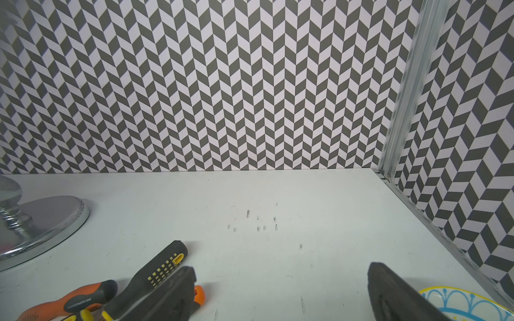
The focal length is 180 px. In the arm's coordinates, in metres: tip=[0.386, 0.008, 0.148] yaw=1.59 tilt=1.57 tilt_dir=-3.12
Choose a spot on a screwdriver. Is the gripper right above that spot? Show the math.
Screwdriver: at (91, 295)
Where the gripper would land: below the picture
Error right in the picture ~ -0.203 m
Error up in the picture ~ 0.054 m
Picture right, in the arm's axes = (cos(yaw), sin(yaw)) = (cos(1.59), sin(1.59)) = (-0.019, 1.000)
Picture up, in the arm's axes = (-sin(yaw), cos(yaw)) = (-1.000, -0.019)
Move = error right * picture right + error up * picture up = -0.203 * (-0.019, 1.000) + 0.054 * (-1.000, -0.019) = (-0.050, -0.204) m
New position = tip + move = (0.386, 0.008) + (-0.050, -0.204) = (0.336, -0.196) m
Length of the move = sqrt((-0.050)**2 + (-0.204)**2) = 0.210 m
Lined up (within 0.02 m)? 0.210 >= 0.02, so no
